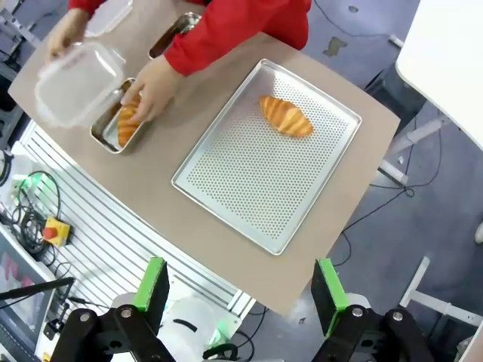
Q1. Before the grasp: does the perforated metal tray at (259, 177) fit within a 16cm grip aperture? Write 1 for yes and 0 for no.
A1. 0

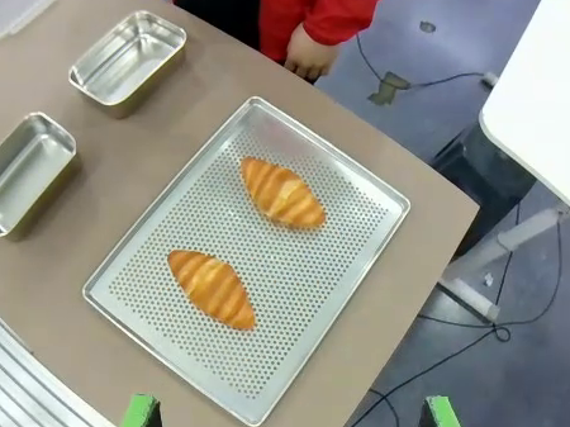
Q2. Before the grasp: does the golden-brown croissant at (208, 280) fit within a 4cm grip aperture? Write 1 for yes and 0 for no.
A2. 0

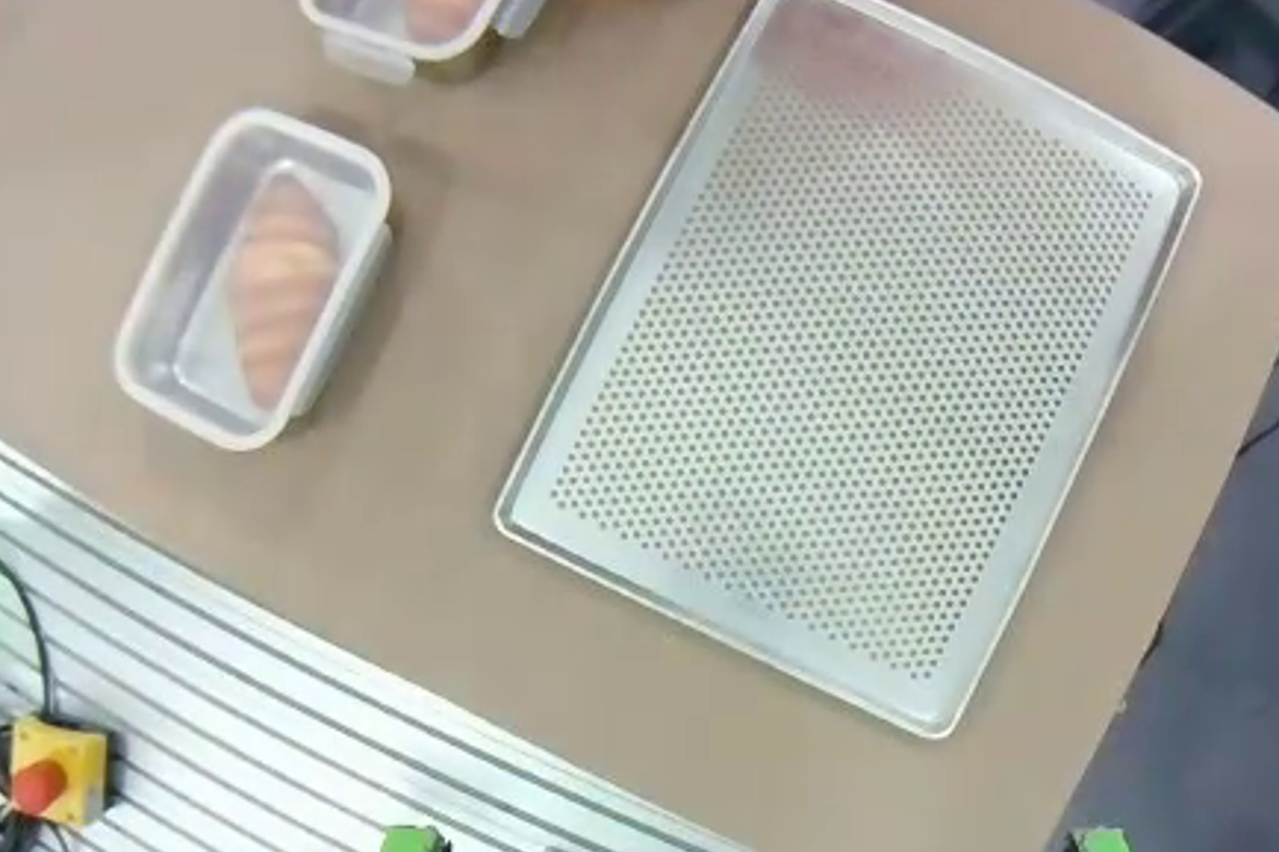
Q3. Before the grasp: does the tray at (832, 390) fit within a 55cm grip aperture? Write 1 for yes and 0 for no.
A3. 1

